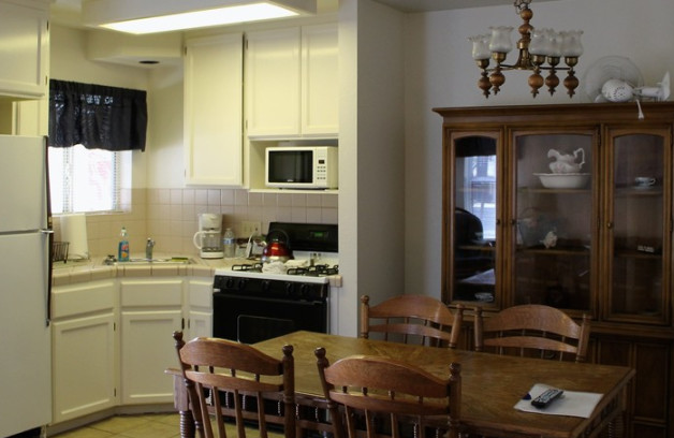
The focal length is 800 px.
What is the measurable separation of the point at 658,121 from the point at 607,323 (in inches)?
39.3

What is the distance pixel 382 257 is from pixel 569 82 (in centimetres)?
167

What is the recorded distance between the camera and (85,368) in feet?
14.8

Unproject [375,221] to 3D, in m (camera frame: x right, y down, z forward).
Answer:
(0.21, 0.01, 4.47)

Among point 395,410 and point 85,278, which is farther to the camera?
point 85,278

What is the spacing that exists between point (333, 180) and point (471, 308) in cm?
110

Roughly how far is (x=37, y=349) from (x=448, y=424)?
2695mm

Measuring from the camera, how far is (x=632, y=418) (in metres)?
3.80

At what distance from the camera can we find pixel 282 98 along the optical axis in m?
4.76

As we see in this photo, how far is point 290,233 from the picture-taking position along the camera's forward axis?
16.6ft

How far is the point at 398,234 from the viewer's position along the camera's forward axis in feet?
15.5

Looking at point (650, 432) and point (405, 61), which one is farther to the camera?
point (405, 61)

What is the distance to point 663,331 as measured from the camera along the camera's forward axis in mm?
3726

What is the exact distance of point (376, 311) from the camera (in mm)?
3488

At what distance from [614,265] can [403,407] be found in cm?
208

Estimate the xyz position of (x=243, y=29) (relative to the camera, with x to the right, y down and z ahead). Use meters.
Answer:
(-0.57, -1.16, 4.90)

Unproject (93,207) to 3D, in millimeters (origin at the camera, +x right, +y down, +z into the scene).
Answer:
(-1633, -77, 5437)

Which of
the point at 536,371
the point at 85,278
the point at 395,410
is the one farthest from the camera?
the point at 85,278

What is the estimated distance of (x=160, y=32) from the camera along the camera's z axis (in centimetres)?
490

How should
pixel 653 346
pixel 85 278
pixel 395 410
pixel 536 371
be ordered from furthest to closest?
pixel 85 278 > pixel 653 346 > pixel 536 371 > pixel 395 410

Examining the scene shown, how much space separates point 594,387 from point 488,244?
65.9 inches

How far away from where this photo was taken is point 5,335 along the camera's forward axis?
401cm

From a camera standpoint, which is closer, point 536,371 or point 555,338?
point 536,371
